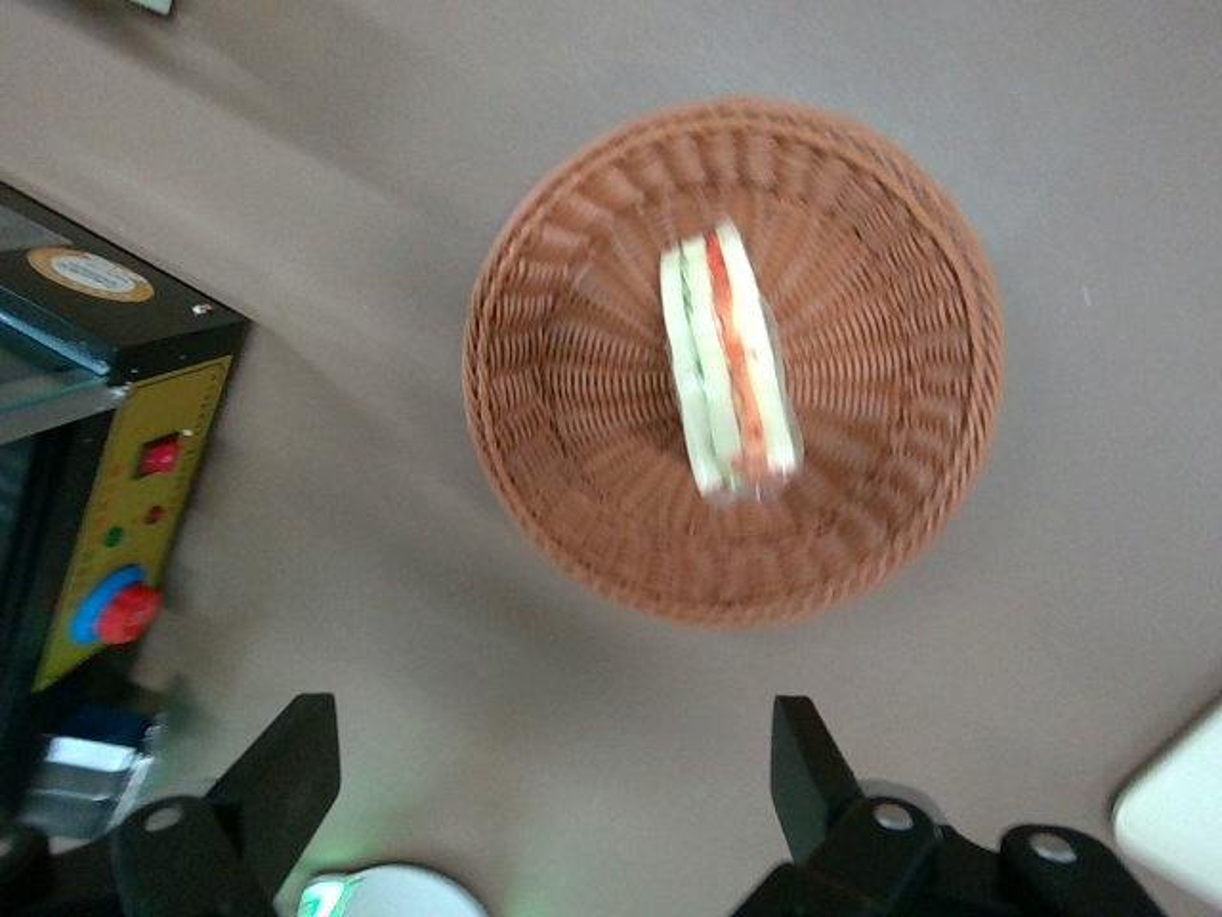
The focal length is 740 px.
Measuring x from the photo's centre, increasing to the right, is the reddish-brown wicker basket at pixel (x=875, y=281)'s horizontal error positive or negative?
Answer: positive
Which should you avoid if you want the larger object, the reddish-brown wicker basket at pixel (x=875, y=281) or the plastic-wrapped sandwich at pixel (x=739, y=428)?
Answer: the plastic-wrapped sandwich
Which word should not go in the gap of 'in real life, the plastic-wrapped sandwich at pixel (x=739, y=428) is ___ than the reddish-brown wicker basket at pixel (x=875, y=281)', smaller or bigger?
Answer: bigger
